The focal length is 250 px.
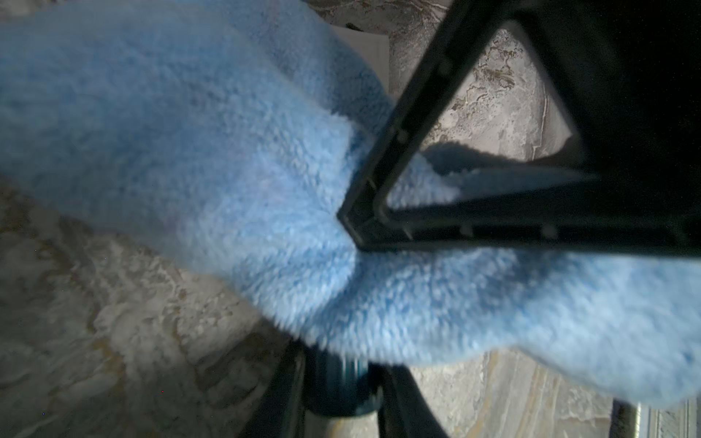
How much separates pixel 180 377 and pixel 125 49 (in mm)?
100

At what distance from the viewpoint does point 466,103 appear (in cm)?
16.7

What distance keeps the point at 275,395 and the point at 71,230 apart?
0.092 metres

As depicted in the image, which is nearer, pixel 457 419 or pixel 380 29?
pixel 457 419

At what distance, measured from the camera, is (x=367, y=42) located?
0.151 meters

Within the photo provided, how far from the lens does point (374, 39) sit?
15.3 centimetres

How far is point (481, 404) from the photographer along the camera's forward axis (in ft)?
0.401

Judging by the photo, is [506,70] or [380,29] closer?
[380,29]

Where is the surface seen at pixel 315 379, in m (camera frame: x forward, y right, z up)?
(0.074, -0.010, -0.048)

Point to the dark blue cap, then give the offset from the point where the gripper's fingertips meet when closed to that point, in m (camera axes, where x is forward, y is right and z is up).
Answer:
[337, 385], offset (-0.016, -0.003, -0.002)

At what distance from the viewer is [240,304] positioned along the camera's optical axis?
0.099 meters

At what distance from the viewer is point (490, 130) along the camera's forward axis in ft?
0.554

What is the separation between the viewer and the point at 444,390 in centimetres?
11.7

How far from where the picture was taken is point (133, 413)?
0.082m

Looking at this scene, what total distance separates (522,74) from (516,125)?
4.9 centimetres

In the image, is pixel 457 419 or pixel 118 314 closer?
pixel 118 314

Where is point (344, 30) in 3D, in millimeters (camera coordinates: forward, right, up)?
(147, -2, 101)

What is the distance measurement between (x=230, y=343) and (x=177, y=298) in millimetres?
26
